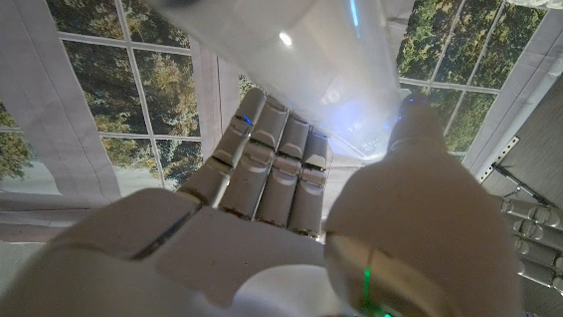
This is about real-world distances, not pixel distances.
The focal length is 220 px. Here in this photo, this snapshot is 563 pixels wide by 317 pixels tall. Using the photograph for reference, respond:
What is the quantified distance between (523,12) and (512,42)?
6.3 cm

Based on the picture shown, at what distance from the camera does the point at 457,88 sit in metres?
0.602

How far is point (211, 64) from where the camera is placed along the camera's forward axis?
1.690ft

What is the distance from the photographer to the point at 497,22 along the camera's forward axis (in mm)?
531

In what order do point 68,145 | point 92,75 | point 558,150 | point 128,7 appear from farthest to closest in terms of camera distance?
1. point 558,150
2. point 68,145
3. point 92,75
4. point 128,7

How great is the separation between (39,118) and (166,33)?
0.350 metres

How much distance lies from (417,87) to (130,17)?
669 millimetres

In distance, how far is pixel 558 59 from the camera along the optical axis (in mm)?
546

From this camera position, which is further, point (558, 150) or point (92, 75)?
point (558, 150)

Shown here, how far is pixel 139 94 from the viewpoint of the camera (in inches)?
21.17

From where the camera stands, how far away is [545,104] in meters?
1.332

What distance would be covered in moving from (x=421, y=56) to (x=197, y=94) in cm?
55.8

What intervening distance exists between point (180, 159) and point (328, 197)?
0.475m

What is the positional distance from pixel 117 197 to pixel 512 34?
1169 millimetres

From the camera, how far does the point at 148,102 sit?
0.549m

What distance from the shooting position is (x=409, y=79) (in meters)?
0.570

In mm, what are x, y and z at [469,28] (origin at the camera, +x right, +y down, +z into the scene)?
(466, -297, 527)

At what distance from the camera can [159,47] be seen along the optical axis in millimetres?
490

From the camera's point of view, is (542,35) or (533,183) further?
(533,183)

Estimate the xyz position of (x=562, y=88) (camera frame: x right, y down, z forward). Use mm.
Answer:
(1743, -403, 1257)

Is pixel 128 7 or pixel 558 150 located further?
pixel 558 150

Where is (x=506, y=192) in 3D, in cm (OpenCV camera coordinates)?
(168.2, 23.6, 151.4)

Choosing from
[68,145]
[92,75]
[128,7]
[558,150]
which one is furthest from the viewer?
[558,150]
